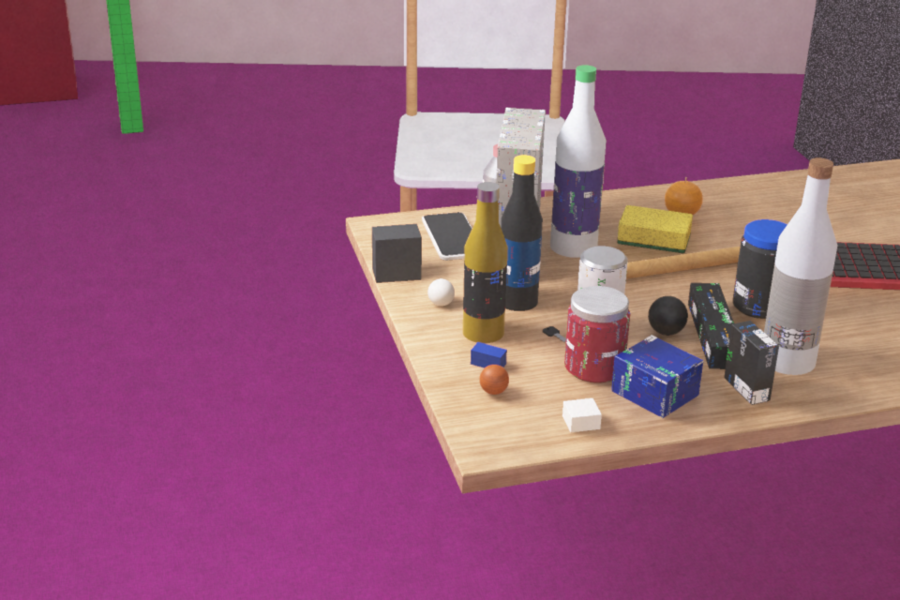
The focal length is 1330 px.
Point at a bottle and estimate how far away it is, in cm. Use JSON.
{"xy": [578, 172], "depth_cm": 204.1}
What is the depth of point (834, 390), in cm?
179.9
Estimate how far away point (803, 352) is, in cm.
181.4
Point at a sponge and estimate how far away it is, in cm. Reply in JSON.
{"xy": [654, 229], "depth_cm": 212.4}
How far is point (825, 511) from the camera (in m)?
2.861
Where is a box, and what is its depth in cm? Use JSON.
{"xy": [751, 362], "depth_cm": 174.6}
